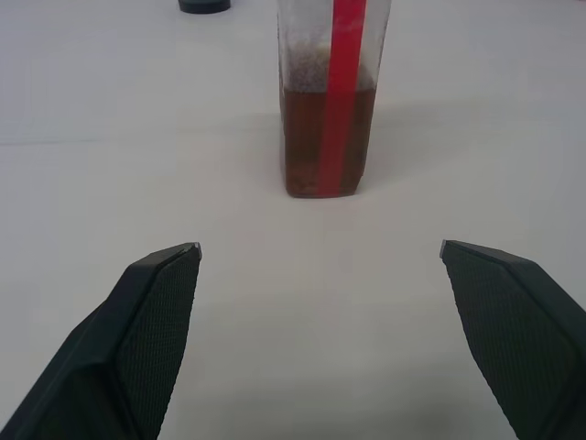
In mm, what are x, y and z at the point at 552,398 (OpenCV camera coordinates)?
(44, 30, 61)

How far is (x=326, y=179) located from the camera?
0.195m

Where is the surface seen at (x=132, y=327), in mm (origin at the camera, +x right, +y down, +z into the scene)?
(-28, 18, 62)

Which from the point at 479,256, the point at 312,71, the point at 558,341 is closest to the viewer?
the point at 558,341

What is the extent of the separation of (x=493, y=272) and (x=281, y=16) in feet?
0.426

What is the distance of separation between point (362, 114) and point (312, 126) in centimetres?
2.4

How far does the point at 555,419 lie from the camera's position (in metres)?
0.061

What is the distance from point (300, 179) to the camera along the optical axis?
7.64 inches

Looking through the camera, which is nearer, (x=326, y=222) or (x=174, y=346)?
(x=174, y=346)

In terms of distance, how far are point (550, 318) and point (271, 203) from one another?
15.8cm

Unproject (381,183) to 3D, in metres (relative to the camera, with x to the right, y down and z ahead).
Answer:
(0.053, -0.022, 0.217)

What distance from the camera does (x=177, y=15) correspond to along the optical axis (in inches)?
17.66

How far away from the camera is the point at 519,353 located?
0.229 ft

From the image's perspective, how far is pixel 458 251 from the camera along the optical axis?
0.309ft

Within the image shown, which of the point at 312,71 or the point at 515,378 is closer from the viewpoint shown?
the point at 515,378

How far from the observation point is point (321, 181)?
0.195m

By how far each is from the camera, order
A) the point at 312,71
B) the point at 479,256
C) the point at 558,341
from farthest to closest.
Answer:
the point at 312,71
the point at 479,256
the point at 558,341

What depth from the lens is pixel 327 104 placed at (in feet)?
0.556

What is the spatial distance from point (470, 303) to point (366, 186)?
13.3cm

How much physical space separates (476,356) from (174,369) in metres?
0.070

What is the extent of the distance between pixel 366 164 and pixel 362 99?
2.47 inches

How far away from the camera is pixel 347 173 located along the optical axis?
0.193 meters

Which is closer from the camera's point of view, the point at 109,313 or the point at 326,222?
the point at 109,313
